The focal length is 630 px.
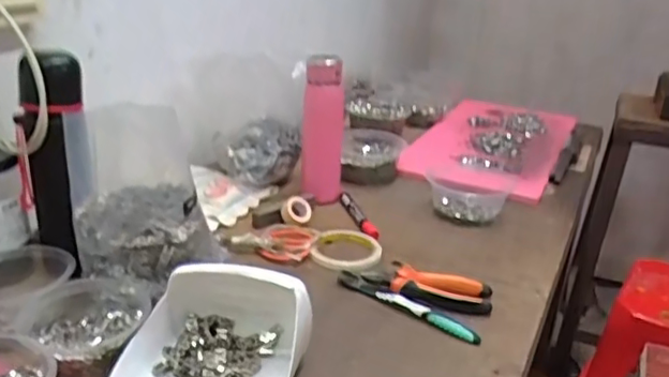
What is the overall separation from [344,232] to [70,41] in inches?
17.65

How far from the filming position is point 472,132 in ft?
4.28

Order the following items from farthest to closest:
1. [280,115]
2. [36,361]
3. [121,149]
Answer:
[280,115] > [121,149] > [36,361]

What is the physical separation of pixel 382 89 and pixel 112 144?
40.86 inches

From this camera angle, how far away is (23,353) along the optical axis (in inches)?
20.62

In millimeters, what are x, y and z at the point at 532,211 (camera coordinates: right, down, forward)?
(313, 36, 995)

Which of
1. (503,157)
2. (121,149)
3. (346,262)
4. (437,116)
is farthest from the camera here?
(437,116)

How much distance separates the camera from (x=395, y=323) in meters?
0.69

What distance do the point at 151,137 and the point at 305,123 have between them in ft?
1.11

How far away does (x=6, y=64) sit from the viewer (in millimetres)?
693

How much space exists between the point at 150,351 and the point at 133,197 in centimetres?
17.0

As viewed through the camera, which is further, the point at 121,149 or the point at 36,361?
the point at 121,149

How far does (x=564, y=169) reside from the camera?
115.3cm

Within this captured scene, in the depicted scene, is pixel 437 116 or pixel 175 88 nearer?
pixel 175 88

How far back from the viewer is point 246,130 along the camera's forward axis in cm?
97.5

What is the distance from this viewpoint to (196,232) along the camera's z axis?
0.67 m

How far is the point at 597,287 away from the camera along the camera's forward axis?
1898mm

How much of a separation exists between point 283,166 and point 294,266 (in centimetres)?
23.5

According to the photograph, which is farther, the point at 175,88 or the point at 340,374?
the point at 175,88

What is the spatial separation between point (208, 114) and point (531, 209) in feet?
1.80

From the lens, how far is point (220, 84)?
101.0cm

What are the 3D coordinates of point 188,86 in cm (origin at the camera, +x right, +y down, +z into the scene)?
(-24.1, -16.9, 103.8)

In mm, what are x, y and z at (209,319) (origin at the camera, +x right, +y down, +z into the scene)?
(-126, 132, 633)
